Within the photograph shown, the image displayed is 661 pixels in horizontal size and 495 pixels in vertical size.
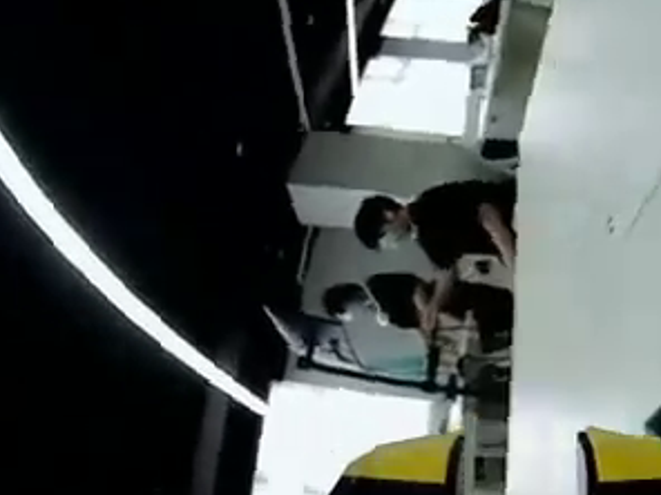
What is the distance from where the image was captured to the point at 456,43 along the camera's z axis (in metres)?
5.588

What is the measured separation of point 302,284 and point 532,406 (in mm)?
4798

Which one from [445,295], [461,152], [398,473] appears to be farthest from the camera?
[461,152]

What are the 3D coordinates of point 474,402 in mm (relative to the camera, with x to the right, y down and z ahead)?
(651, 756, 2110)

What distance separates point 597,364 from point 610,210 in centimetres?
13.4

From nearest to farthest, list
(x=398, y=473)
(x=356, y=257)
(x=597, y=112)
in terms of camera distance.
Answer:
(x=398, y=473), (x=597, y=112), (x=356, y=257)

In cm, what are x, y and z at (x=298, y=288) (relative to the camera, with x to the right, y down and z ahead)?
(-38.1, 46.0, 536.9)

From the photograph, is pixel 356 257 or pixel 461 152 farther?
pixel 356 257

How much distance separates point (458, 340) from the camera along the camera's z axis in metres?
2.270

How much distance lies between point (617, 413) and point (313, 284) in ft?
16.452

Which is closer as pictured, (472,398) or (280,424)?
(472,398)

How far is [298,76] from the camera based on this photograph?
4695 mm

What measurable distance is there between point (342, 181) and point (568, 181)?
4201 mm

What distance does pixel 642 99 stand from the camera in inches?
11.28

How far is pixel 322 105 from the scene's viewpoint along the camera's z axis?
5.399 metres

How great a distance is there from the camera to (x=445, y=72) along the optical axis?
5595 millimetres

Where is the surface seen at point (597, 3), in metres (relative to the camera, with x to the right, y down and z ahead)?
(0.288, -0.290, 0.429)

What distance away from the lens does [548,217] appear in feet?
1.996

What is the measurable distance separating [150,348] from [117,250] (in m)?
0.856

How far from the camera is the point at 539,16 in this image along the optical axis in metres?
2.532

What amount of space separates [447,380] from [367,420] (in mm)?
2739

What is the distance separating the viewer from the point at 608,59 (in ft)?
1.235

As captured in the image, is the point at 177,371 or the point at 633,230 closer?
the point at 633,230
